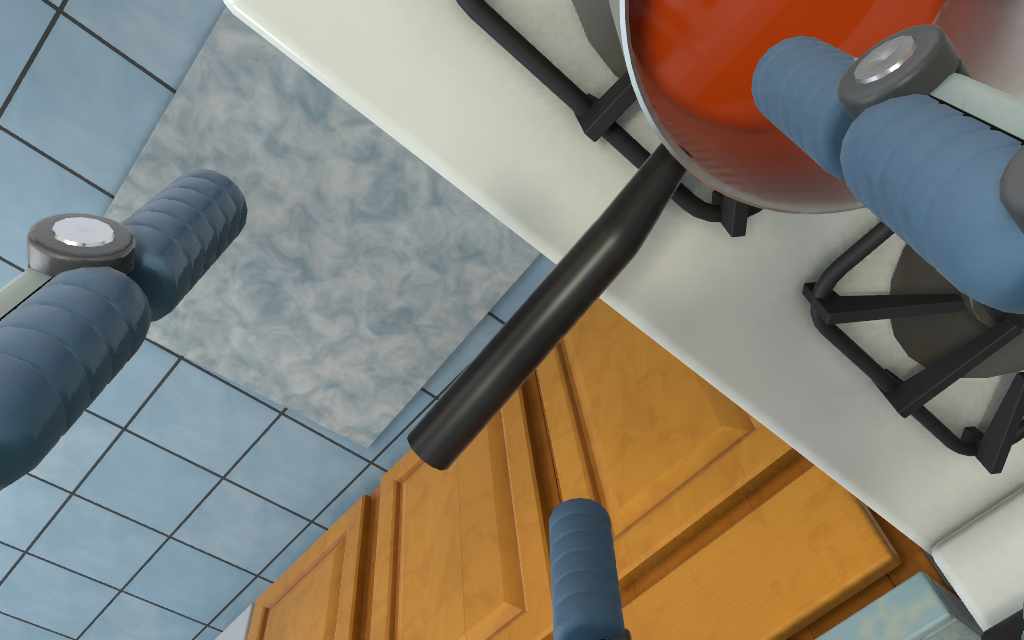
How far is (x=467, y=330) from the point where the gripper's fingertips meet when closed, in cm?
136.2

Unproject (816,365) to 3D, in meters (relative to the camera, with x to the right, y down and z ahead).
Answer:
(0.199, 0.030, 0.506)

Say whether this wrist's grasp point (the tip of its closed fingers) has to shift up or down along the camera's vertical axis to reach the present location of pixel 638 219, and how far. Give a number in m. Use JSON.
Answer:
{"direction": "up", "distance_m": 0.032}

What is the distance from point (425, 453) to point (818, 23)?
0.24m

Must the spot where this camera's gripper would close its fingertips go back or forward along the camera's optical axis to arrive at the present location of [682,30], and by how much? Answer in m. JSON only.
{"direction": "forward", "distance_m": 0.158}

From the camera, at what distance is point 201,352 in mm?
1498

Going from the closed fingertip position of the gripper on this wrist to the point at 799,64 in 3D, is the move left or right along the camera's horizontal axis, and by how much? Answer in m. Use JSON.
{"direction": "right", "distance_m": 0.045}

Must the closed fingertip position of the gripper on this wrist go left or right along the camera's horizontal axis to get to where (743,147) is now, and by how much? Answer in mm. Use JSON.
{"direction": "right", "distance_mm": 97}

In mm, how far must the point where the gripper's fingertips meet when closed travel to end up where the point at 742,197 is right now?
159

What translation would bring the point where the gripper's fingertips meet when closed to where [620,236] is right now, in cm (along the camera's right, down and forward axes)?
(3.7, -2.6, 12.0)

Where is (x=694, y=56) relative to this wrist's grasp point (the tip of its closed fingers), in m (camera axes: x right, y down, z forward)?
(0.075, -0.108, 0.165)

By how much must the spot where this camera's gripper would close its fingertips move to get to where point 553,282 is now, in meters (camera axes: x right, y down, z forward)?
(0.013, -0.009, 0.128)

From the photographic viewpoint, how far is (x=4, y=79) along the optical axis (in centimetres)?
120.9

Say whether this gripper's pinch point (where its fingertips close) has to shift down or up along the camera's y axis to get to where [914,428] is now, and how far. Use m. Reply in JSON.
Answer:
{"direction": "down", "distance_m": 0.081}

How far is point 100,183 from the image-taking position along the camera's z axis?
1311 millimetres

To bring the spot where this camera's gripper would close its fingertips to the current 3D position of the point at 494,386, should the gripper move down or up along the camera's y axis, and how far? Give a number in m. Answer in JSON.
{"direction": "down", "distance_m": 0.031}

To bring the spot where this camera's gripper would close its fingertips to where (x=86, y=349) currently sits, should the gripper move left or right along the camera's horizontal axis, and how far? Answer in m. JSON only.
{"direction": "left", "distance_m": 0.060}

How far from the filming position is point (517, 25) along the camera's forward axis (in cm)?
37.6
